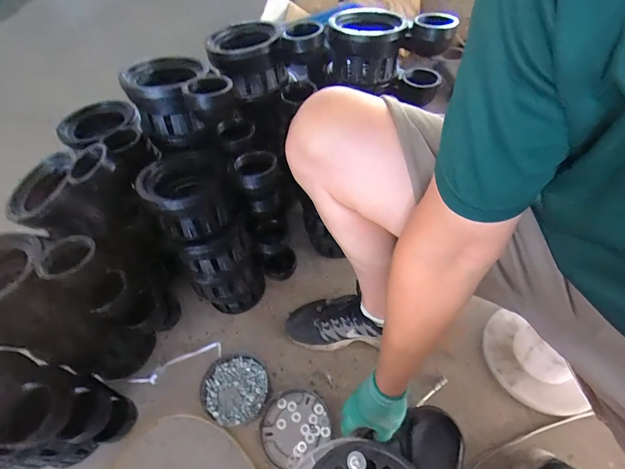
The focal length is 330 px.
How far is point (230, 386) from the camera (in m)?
0.661
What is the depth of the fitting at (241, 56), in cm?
64.5
